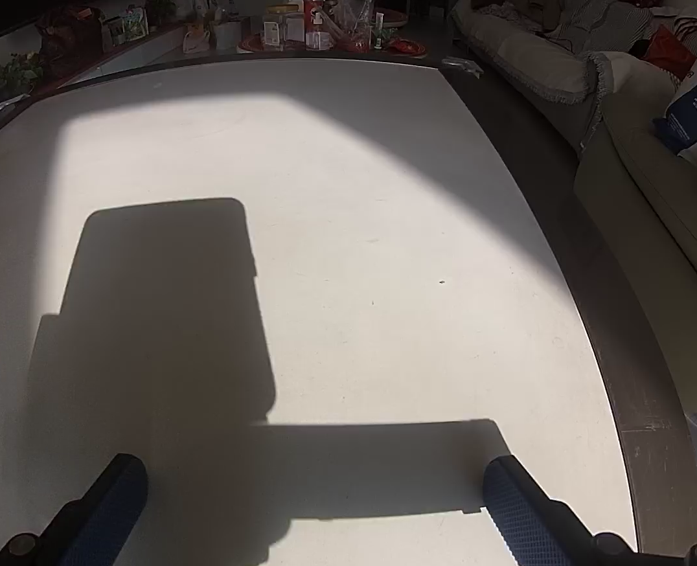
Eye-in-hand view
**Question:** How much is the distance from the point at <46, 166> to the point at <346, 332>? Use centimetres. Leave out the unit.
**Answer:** 28.6

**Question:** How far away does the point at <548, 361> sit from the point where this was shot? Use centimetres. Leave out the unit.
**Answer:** 14.2

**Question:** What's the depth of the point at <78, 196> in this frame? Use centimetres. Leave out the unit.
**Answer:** 21.0

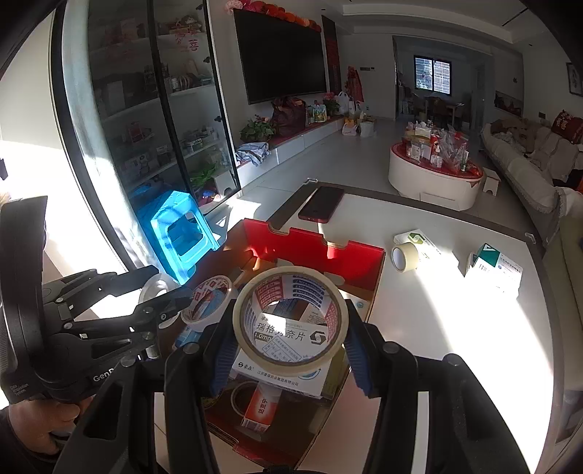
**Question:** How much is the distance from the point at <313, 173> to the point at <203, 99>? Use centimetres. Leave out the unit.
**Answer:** 117.1

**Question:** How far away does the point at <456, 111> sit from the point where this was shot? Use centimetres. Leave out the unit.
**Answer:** 368.1

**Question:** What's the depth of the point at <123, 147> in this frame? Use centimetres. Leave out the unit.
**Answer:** 91.5

